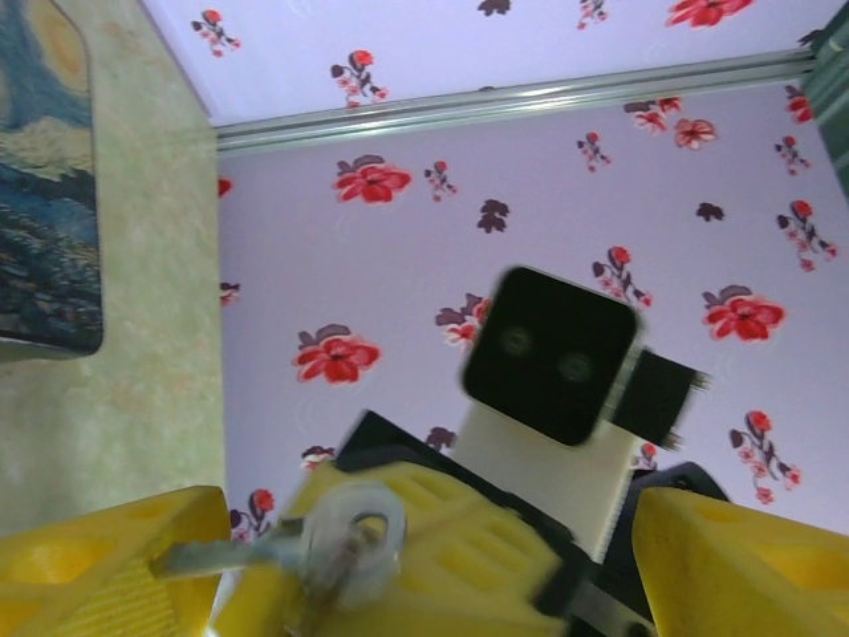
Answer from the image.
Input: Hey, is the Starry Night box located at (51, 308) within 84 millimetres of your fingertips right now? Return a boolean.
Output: false
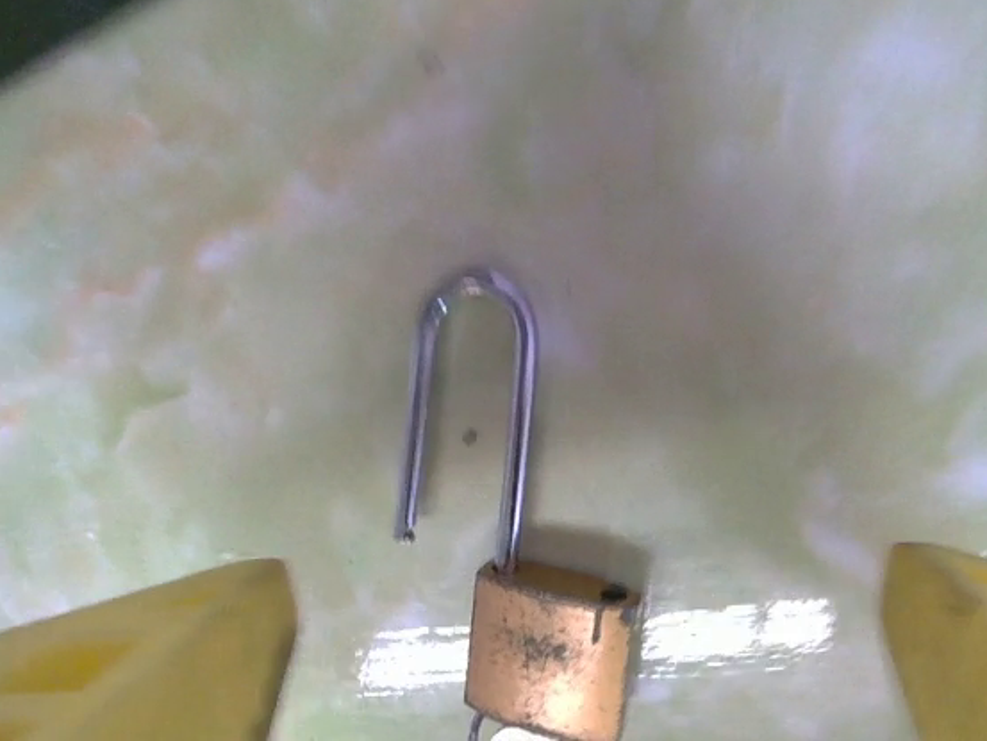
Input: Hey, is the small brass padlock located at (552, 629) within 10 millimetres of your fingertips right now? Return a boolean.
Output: false
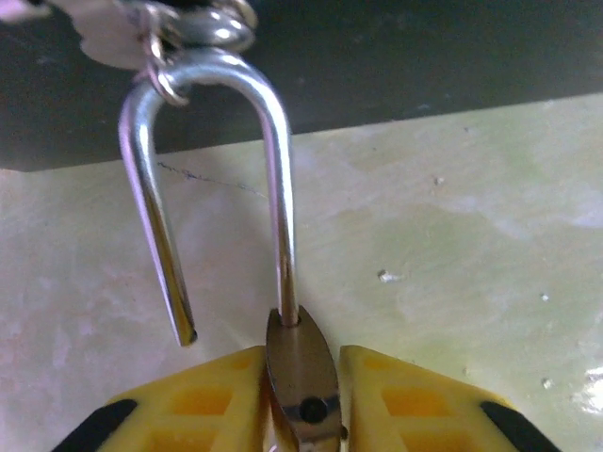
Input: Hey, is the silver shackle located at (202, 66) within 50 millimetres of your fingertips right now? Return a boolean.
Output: false
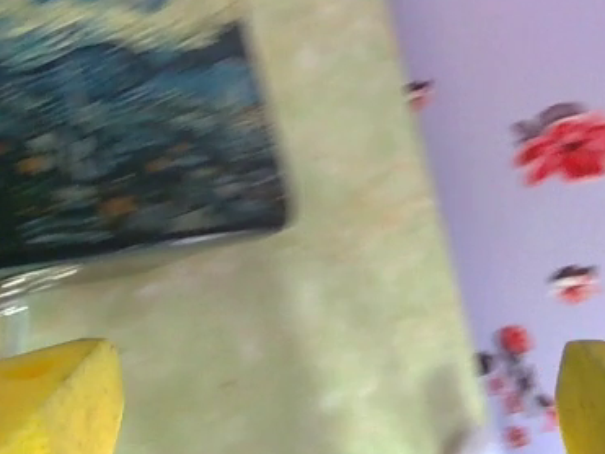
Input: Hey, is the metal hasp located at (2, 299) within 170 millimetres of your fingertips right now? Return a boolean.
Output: true
